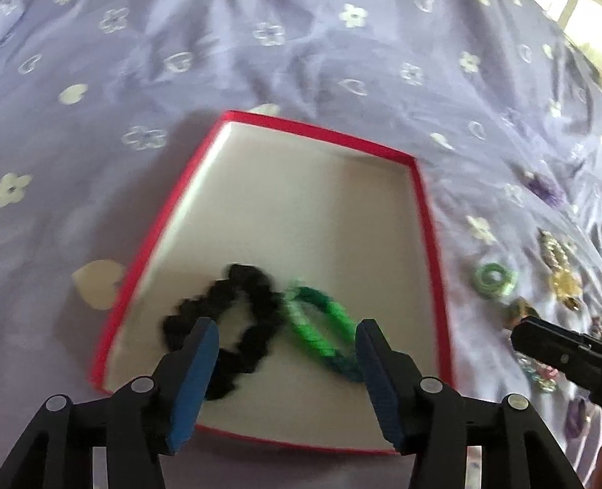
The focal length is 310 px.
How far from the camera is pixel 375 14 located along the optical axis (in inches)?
15.59

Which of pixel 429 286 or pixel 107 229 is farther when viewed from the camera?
pixel 429 286

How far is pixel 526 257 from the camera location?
0.312 meters

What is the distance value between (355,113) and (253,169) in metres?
0.172

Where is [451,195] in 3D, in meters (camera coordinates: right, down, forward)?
(0.179, -0.057, 0.335)

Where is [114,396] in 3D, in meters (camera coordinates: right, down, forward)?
(-0.049, 0.041, 0.065)

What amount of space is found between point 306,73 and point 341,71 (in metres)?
0.057

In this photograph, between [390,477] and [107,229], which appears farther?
[107,229]

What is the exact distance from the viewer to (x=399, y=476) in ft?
0.442

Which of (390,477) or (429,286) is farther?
(429,286)

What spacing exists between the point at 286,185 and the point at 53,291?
21.5cm

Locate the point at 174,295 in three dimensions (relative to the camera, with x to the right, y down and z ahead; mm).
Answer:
(-85, 34, 196)

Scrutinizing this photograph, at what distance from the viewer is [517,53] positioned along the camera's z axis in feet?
1.372

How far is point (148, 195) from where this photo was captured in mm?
231

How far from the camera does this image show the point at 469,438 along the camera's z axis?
0.063 metres

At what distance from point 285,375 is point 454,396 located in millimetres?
129

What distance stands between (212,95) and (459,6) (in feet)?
1.584

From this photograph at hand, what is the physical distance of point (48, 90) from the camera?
0.842ft

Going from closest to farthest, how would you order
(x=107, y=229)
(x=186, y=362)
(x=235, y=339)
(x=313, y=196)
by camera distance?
(x=186, y=362) < (x=235, y=339) < (x=107, y=229) < (x=313, y=196)

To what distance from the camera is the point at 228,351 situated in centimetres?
17.0

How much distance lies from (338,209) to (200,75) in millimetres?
248

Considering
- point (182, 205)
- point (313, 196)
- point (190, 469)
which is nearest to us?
point (190, 469)

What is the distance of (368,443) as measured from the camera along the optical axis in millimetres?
160
